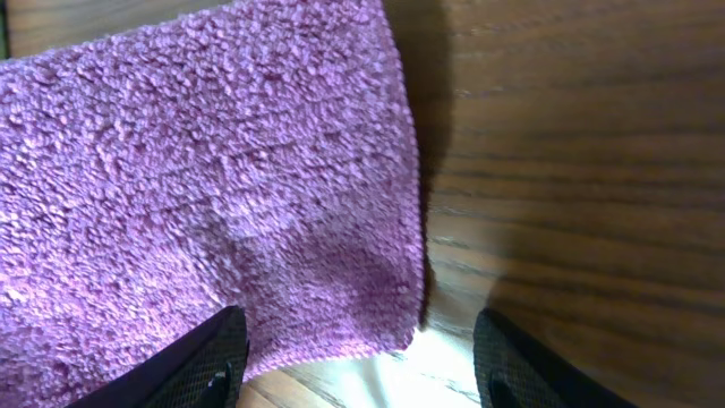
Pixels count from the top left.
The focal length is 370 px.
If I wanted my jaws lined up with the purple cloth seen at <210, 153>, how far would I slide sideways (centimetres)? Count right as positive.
-4.2
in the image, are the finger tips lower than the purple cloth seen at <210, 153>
yes
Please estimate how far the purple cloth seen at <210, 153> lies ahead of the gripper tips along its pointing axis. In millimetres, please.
28
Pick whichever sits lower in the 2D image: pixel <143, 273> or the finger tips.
the finger tips
